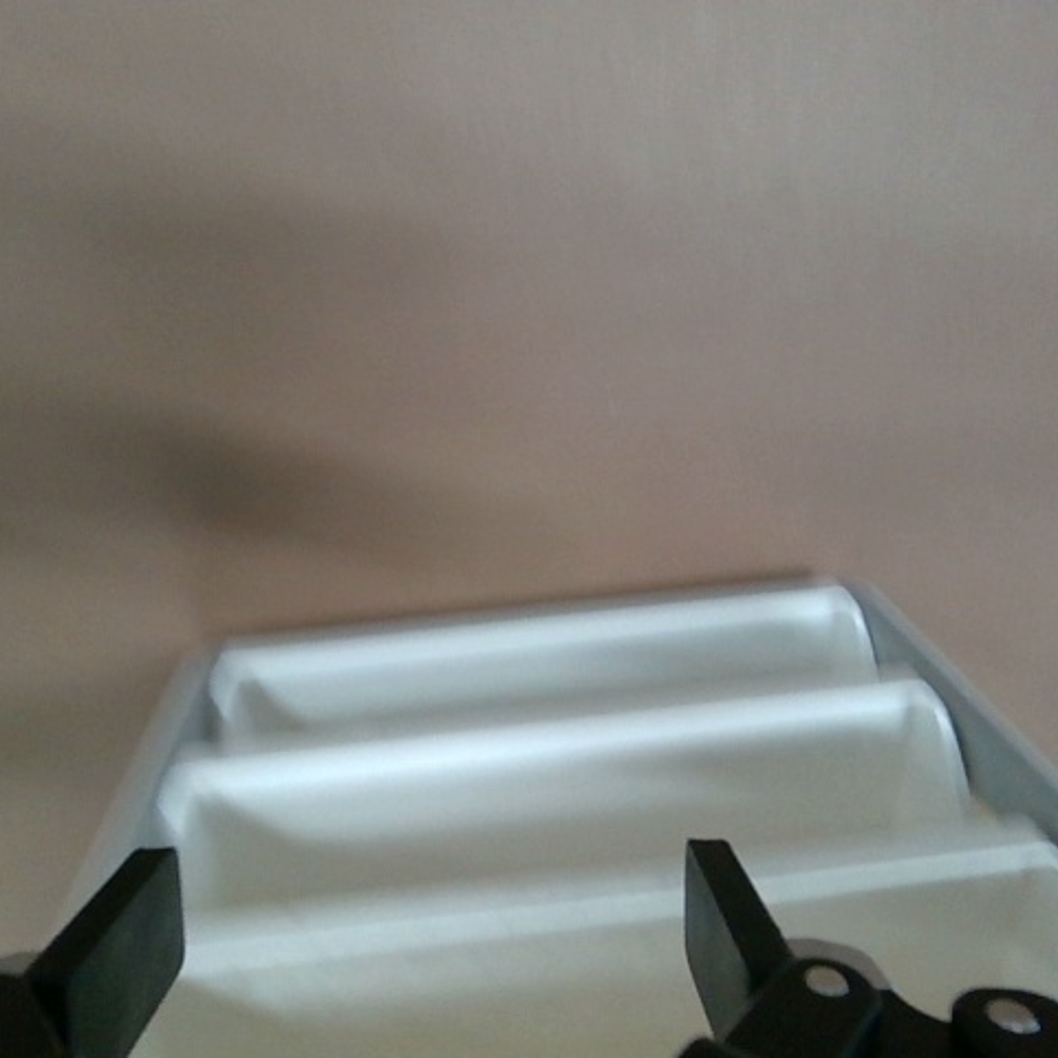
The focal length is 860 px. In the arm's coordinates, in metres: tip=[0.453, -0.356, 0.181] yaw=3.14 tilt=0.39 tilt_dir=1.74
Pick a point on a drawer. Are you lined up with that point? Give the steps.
Drawer: at (618, 915)
Going straight down, the gripper lands at: (427, 481)
Error right in the image: about 0.045 m
Error up in the image: about -0.061 m
Image right, in the arm's axes = (cos(yaw), sin(yaw)) = (cos(3.14), sin(3.14)) = (-1.000, 0.002)
Image up, in the arm's axes = (-sin(yaw), cos(yaw)) = (-0.002, -1.000)
Move = error right * image right + error up * image up = 0.045 * (-1.000, 0.002) + (-0.061) * (-0.002, -1.000) = (-0.045, 0.061) m
Target = tip + move = (0.453, -0.356) + (-0.045, 0.061) = (0.408, -0.295) m
Distance to move = sqrt((-0.045)^2 + 0.061^2) = 0.076 m
Lined up (within 0.02 m)? 0.076 >= 0.02, so no
